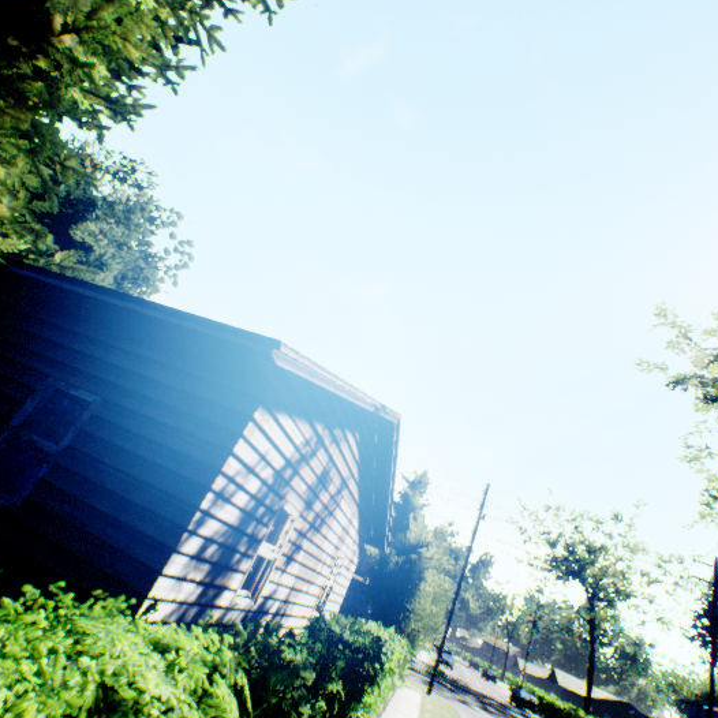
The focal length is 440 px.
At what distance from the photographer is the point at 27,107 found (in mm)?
5115

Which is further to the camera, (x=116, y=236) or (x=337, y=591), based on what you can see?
(x=116, y=236)

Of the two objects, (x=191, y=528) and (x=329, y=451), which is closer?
(x=191, y=528)

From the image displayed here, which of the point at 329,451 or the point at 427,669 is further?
the point at 427,669

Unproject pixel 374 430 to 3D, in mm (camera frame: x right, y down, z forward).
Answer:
(398, 1841, 11088)

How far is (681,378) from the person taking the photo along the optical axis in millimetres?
19783

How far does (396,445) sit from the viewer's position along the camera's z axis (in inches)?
444

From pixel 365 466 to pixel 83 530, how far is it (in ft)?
23.4

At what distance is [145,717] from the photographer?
2.39 meters

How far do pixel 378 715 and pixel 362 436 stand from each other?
978cm

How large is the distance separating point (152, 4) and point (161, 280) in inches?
1159

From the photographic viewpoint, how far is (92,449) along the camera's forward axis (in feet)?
17.8

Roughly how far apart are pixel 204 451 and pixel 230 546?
147 centimetres

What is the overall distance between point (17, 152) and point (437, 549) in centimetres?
1864

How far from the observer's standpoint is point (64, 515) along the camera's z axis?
5.02 metres

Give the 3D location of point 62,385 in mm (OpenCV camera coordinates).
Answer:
(-4070, 376, 6013)

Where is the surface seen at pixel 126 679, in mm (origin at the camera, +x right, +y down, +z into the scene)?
(-1148, 1583, 2159)

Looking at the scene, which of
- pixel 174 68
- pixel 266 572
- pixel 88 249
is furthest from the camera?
pixel 88 249

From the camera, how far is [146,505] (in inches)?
195

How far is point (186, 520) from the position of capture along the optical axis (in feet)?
15.7

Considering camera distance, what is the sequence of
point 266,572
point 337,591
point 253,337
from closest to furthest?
point 253,337, point 266,572, point 337,591

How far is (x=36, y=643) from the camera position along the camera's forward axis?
202 centimetres

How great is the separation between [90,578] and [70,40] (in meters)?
7.29
